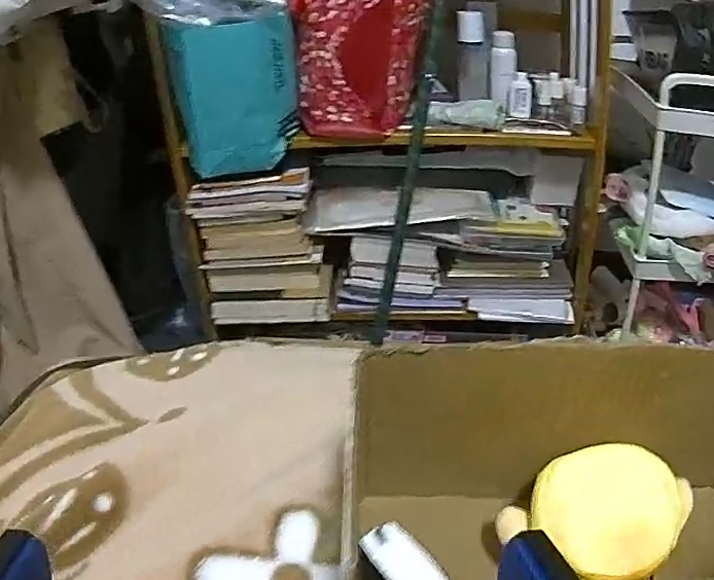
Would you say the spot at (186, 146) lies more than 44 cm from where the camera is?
yep
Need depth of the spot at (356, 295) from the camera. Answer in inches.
It's about 43.3 in away.
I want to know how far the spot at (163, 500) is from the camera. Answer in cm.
36.4 cm from the camera.
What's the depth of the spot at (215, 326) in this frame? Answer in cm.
That's 113.7 cm.
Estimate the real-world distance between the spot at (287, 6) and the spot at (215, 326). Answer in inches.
I get 22.8 in.
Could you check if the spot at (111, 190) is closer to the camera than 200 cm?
yep
